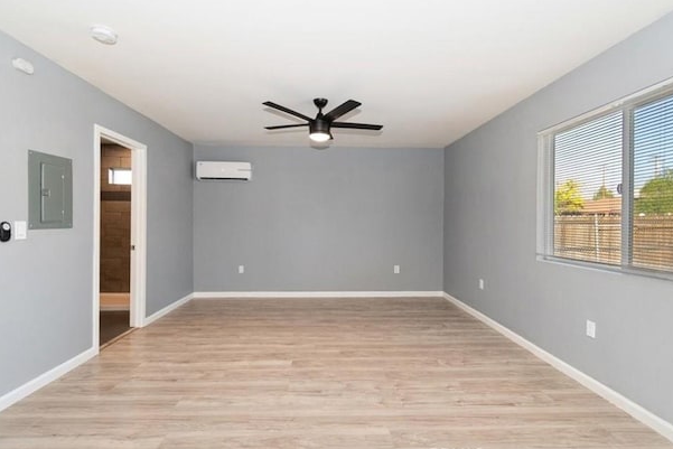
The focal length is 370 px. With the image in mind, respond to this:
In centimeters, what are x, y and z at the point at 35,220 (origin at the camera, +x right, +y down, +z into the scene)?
(-217, -3, 266)

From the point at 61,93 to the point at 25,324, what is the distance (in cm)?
177

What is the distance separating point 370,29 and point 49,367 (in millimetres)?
3368

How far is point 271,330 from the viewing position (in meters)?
4.18

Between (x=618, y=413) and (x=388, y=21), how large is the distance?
9.45ft

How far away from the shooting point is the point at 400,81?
3.21 m

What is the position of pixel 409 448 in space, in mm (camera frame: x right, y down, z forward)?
(399, 1225, 2010)

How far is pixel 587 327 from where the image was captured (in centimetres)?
276

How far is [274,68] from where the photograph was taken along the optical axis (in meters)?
2.96

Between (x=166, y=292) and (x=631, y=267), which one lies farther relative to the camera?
(x=166, y=292)

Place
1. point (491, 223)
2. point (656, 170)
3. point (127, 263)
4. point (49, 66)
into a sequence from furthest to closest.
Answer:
point (127, 263) > point (491, 223) > point (49, 66) > point (656, 170)

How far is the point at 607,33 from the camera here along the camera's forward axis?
2341 millimetres

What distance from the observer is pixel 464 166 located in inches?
208

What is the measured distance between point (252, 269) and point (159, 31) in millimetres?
4143

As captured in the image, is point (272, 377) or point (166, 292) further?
point (166, 292)

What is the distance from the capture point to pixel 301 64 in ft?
9.42

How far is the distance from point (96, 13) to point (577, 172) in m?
3.62

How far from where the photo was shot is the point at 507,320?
12.9 ft

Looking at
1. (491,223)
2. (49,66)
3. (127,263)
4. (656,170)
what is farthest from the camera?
(127,263)

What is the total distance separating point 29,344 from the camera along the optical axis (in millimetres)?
2612

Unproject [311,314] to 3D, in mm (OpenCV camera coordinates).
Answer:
(-330, 1204, 4951)

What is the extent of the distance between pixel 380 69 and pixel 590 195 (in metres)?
1.95

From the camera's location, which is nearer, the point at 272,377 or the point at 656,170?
the point at 656,170
